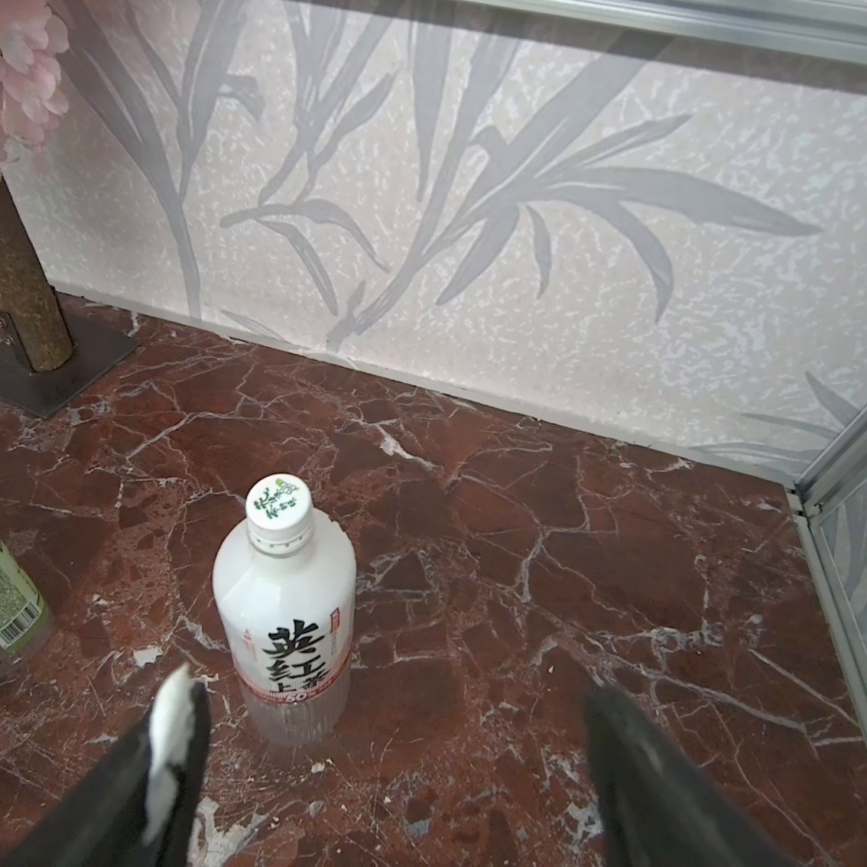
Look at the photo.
If the camera were pointing due south, would the marble @ (563, 559) be west or east of the plain white bottle cap @ (277, 505)?
(A) east
(B) west
(B)
Swiping on a touchscreen showing this image from the marble @ (563, 559) straight over to the plain white bottle cap @ (277, 505), would the swipe go left or right?
(A) right
(B) left
(B)
Is it false that the plain white bottle cap @ (277, 505) is closer to the camera than the marble @ (563, 559)?
(A) no
(B) yes
(A)
Would it be incorrect to say the plain white bottle cap @ (277, 505) sits farther from the lens than the marble @ (563, 559)?
(A) no
(B) yes
(B)
